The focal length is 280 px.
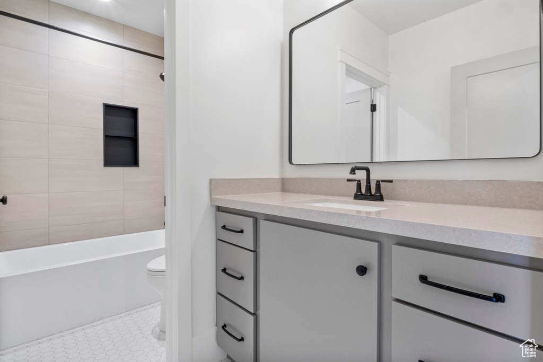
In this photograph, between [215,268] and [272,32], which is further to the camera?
[272,32]

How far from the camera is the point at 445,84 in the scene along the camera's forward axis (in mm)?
1210

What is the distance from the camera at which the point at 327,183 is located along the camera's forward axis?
1614 mm

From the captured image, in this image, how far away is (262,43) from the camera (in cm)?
173

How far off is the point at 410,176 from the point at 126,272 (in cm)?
203

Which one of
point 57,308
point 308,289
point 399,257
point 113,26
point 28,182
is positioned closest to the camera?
point 399,257

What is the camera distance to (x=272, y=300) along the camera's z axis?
1169mm

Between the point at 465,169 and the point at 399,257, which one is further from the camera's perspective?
the point at 465,169

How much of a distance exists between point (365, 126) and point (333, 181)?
35cm

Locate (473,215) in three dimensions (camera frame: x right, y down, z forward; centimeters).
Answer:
(63, 11, 86)

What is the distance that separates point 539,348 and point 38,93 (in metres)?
3.38

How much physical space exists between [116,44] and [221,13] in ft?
6.46

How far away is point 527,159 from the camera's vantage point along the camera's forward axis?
102cm

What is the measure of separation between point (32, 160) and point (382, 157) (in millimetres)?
2831

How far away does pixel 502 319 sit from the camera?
61cm

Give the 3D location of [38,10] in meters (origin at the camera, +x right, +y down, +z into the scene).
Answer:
(-2.05, -1.50, 2.43)

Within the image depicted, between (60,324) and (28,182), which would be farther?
(28,182)

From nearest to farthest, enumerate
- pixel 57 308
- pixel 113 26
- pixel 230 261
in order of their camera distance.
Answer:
pixel 230 261 → pixel 57 308 → pixel 113 26

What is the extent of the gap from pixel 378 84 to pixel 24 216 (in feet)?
9.74

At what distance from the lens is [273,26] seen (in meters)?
1.80

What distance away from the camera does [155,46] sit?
3.17 metres

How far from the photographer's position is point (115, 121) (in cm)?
290

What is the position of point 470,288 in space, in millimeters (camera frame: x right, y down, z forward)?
(469, 253, 650)
